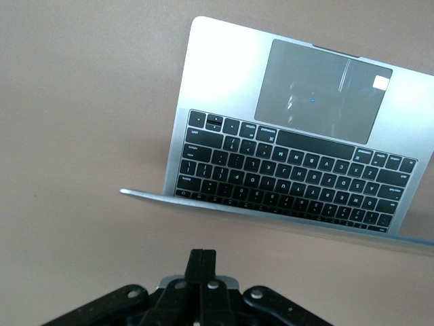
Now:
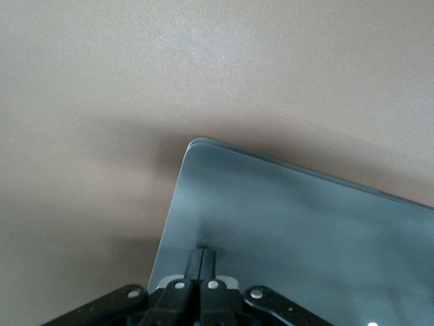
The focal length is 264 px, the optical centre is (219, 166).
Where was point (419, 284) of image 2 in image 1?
[347, 109]
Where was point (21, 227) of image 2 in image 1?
[90, 92]
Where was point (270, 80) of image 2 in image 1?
out of view
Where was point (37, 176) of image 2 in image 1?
[99, 55]
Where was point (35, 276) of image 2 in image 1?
[101, 127]
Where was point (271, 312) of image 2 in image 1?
on the gripper
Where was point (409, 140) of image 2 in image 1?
[328, 10]
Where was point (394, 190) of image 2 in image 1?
[323, 45]
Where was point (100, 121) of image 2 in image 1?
[136, 14]
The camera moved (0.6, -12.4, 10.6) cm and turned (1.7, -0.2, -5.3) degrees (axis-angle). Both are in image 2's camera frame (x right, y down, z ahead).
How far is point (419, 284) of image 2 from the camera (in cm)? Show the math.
In image 1: (347, 109)
Lens distortion: small
Corrected for the turn = (347, 109) rotated by (-1.7, 0.2, 5.3) degrees = (352, 129)
Shift in y = 129 - 284 = -155 px
Pixels from centre = 129 - 166 = -37 px
Depth = (focal length × move down - pixels from centre × move ahead) / shift = (264 × (-12.4) - (-37) × 10.6) / (-155) = (-3273.6 - (-392.2)) / (-155) = -2881.4 / (-155) = 18.6 cm
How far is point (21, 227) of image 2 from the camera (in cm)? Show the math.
In image 1: (90, 92)
Lens distortion: small
Corrected for the turn = (90, 92) rotated by (-1.7, 0.2, 5.3) degrees = (99, 89)
Shift in y = 89 - 227 = -138 px
Pixels from centre = 89 - 166 = -77 px
Depth = (focal length × move down - pixels from centre × move ahead) / shift = (264 × (-12.4) - (-77) × 10.6) / (-138) = (-3273.6 - (-816.2)) / (-138) = -2457.4 / (-138) = 17.8 cm
